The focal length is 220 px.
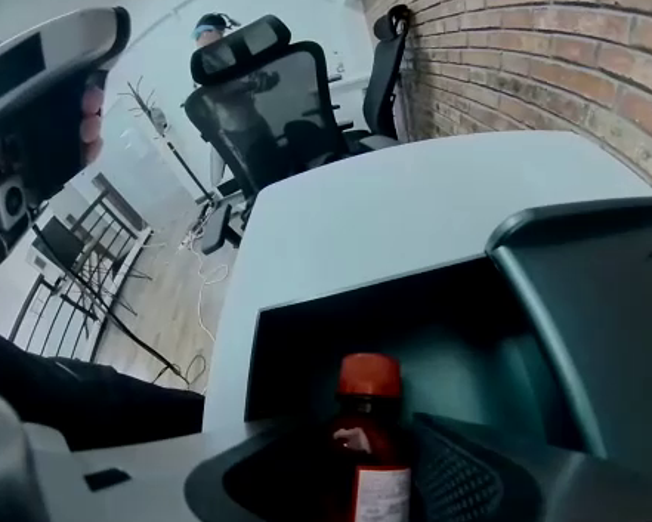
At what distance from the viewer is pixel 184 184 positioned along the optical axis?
282.8 centimetres

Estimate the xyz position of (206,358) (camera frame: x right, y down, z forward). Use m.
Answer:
(-0.798, 0.595, 1.305)

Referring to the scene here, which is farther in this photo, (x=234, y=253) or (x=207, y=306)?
(x=234, y=253)

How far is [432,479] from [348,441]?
39mm

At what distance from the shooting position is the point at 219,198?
2.791m

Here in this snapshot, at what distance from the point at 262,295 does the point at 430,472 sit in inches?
7.53

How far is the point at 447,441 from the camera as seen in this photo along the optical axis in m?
0.052

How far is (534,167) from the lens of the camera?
0.216m

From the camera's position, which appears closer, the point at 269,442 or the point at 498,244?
the point at 269,442

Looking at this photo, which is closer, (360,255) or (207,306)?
(360,255)

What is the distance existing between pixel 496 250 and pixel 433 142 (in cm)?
30.7

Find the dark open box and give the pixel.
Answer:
(624, 343)

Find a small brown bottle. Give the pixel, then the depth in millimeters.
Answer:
(371, 491), 59 millimeters

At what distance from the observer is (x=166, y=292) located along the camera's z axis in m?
2.055

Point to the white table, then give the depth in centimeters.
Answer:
[330,225], 24.7 centimeters

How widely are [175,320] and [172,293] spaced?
1.266 feet

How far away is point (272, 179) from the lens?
0.906 m

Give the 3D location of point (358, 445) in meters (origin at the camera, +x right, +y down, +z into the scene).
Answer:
(0.011, 0.074, 0.071)

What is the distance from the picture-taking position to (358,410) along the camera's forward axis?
8.1 centimetres

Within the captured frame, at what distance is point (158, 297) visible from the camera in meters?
2.052
